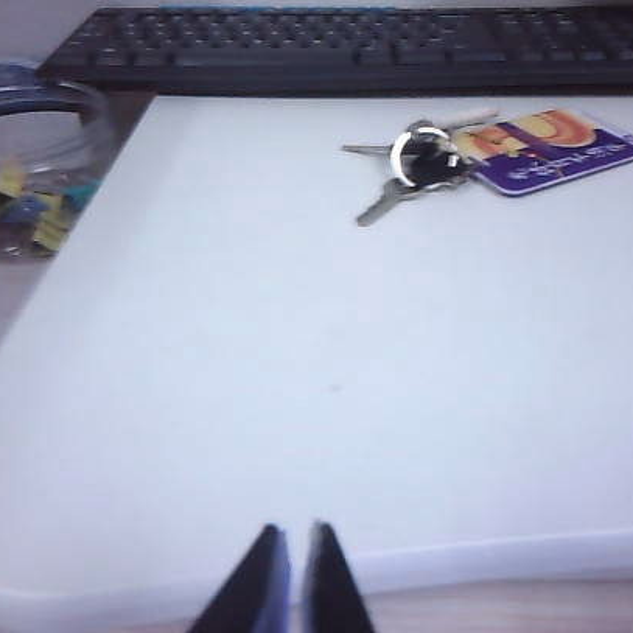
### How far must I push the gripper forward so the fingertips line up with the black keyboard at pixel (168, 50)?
Approx. 39.3 cm.

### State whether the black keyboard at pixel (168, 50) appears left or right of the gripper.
Left.

